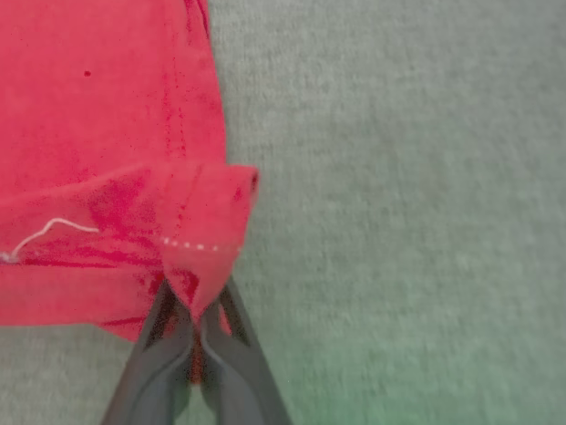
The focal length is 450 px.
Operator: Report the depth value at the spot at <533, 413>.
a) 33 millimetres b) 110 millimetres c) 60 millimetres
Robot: b) 110 millimetres
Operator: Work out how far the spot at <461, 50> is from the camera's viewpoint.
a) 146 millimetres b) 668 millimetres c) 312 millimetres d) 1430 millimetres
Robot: a) 146 millimetres
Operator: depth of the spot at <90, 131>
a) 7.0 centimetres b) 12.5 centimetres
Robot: b) 12.5 centimetres
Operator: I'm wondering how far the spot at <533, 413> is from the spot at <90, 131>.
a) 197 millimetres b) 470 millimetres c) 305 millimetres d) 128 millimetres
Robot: d) 128 millimetres
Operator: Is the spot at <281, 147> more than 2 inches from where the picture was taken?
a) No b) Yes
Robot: b) Yes
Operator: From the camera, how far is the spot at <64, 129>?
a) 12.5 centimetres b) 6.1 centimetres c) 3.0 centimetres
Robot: a) 12.5 centimetres
